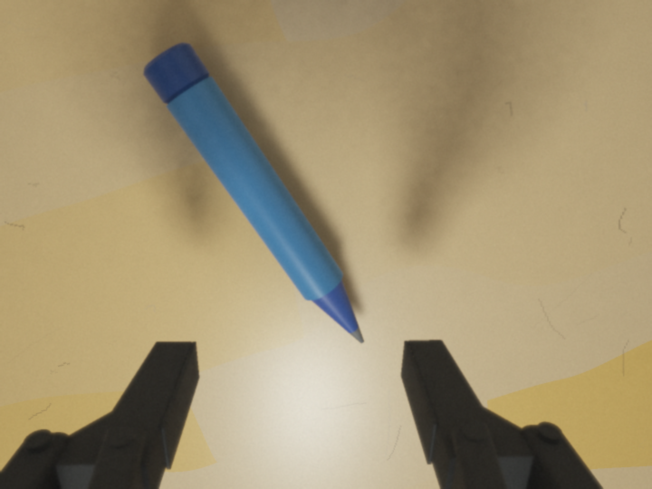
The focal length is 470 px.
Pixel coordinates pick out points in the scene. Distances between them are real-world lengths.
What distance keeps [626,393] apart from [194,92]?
175 mm

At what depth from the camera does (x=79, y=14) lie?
4.73 inches

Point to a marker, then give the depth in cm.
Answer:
(250, 179), 12.3 cm

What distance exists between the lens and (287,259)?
0.13 meters

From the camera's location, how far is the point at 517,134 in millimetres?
133

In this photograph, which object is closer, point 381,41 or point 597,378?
point 381,41

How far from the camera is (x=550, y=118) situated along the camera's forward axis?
0.13m

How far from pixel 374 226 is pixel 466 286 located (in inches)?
1.45

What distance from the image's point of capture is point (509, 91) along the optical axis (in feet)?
0.42

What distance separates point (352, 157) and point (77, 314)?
10.3 cm

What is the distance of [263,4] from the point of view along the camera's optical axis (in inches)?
4.71

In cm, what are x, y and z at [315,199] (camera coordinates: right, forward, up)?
(-0.3, 13.9, 1.3)

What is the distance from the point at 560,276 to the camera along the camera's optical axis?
5.90 inches

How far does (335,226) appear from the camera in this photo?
14.3 centimetres

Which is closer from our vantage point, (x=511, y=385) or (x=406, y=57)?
(x=406, y=57)

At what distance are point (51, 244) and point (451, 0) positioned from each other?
0.441 ft

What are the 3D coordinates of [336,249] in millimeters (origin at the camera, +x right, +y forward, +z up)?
(3, 146, -2)

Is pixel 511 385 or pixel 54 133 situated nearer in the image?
pixel 54 133
